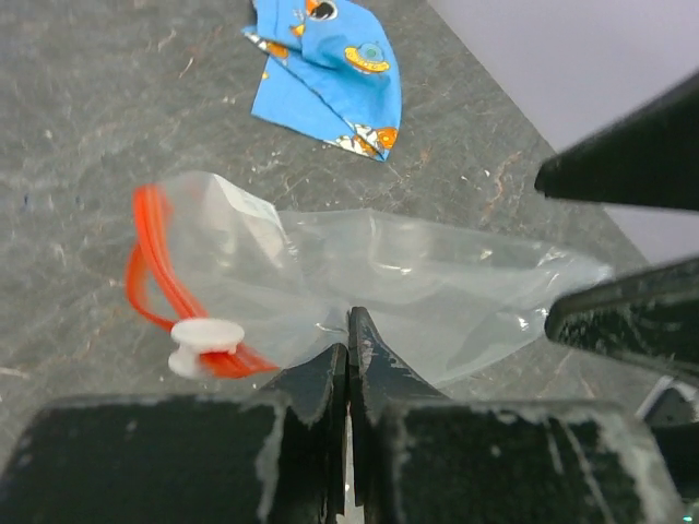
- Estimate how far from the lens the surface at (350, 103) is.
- ~50.5 centimeters.
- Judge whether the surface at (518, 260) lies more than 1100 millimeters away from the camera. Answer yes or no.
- No.
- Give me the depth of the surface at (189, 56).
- ~44.6 centimeters.
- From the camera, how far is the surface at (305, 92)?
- ~48.8 centimeters.
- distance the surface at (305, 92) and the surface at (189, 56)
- ~12.7 centimeters.
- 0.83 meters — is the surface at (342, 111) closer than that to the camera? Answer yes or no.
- Yes.
